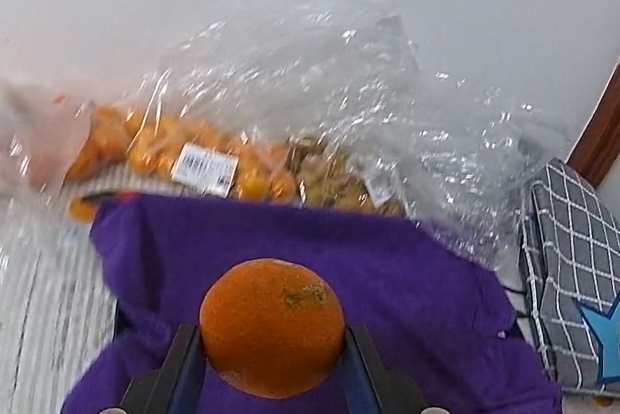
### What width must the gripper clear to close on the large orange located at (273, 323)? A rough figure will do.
Roughly 4 centimeters.

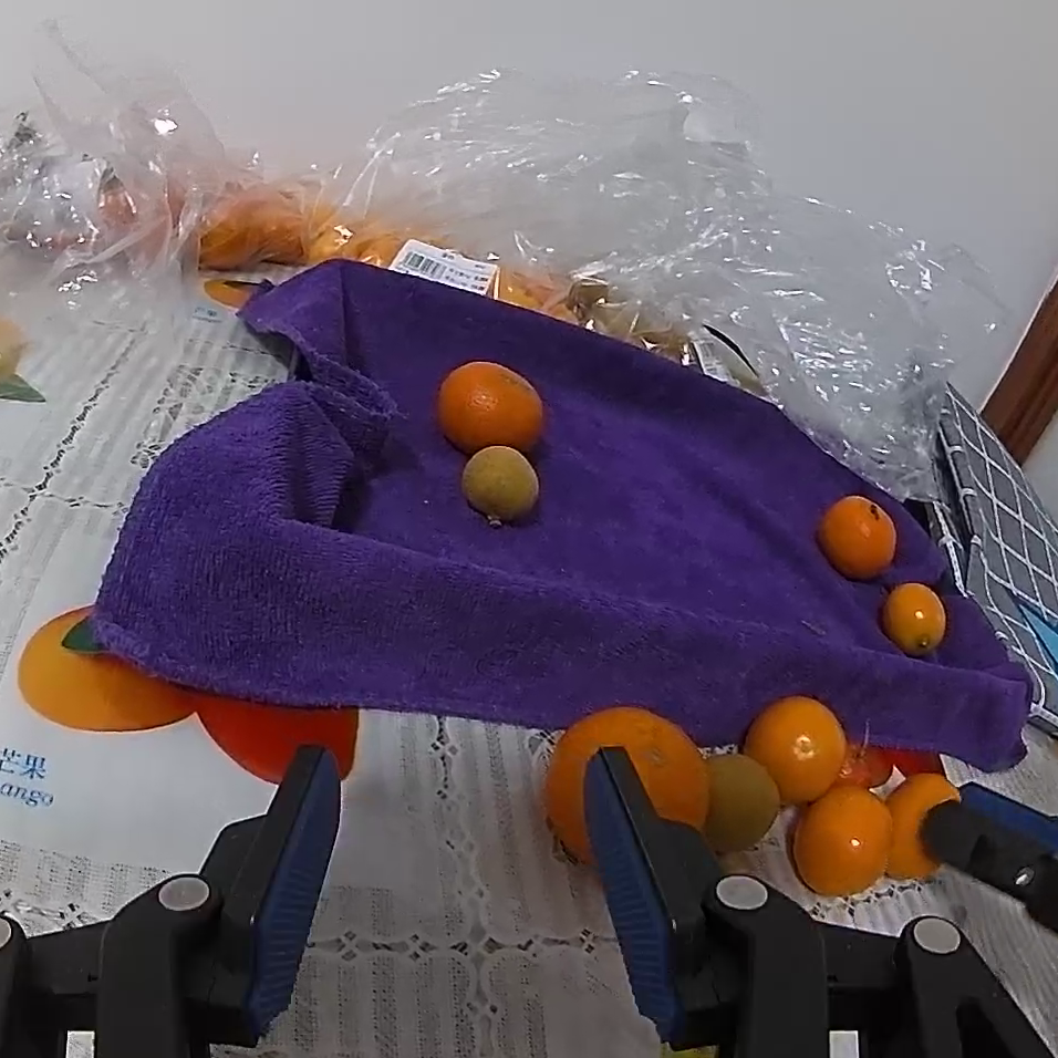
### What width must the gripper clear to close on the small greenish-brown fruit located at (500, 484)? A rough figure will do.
Roughly 3 centimeters.

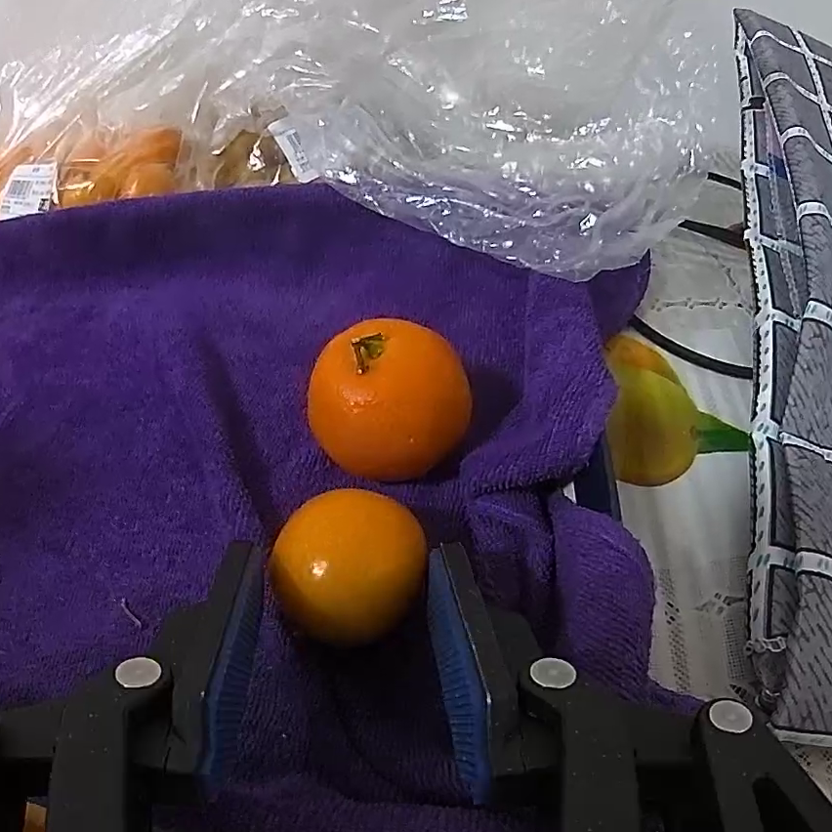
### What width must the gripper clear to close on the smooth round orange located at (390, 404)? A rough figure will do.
Roughly 4 centimeters.

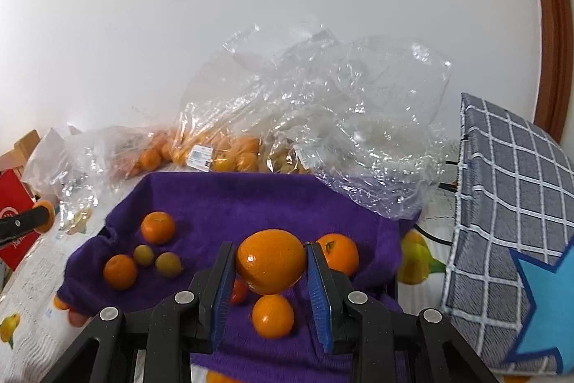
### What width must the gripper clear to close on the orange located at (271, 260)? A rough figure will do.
Roughly 3 centimeters.

